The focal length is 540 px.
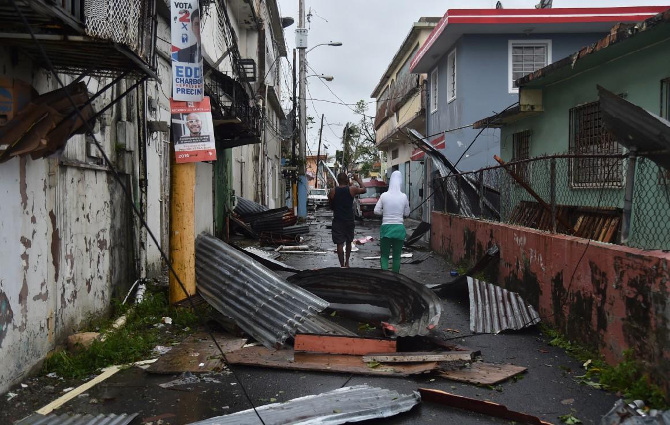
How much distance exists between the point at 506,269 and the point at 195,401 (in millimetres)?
5313

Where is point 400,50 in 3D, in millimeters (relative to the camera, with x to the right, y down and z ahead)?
(3073, -7628, 25641)

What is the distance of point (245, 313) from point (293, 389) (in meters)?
1.70

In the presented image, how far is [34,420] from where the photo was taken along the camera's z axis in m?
3.65

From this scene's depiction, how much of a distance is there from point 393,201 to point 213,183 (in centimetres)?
608

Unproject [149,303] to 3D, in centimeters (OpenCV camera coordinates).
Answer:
(-224, 109, 655)

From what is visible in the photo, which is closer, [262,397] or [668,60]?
[262,397]

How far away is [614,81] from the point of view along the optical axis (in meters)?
9.36

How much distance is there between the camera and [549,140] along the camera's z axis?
11.6m

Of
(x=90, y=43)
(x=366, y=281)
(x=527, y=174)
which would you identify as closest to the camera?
(x=90, y=43)

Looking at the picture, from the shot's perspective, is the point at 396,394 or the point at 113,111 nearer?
the point at 396,394

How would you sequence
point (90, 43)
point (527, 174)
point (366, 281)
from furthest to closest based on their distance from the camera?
1. point (527, 174)
2. point (366, 281)
3. point (90, 43)

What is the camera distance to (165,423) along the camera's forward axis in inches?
146

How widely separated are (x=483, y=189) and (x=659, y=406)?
23.3ft

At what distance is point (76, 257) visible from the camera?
534cm

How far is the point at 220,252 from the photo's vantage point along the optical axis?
22.9ft

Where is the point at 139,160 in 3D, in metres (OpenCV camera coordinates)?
(-2.65, -0.70, 7.37)

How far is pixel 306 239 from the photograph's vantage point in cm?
1778

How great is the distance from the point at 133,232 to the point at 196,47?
8.31 ft

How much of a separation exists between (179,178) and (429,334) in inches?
136

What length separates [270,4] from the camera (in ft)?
84.7

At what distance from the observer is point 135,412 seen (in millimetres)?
3898

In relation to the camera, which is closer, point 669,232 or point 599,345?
point 599,345
